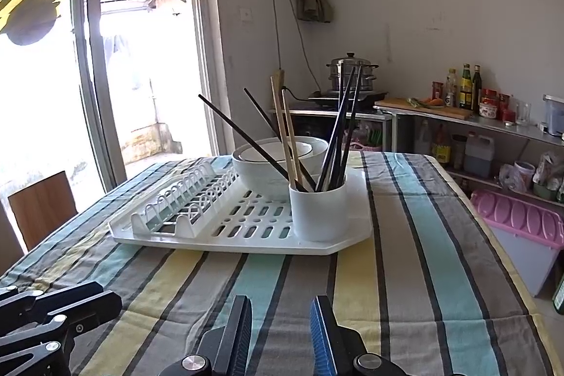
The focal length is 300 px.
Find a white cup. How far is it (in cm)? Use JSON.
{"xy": [319, 214], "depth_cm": 33.0}
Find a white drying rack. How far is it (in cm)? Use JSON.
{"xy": [201, 225], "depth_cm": 40.5}
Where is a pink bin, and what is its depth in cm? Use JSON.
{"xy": [529, 232], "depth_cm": 94.4}
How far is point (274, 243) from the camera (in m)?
0.354
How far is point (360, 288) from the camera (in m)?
0.286
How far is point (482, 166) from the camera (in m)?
1.262
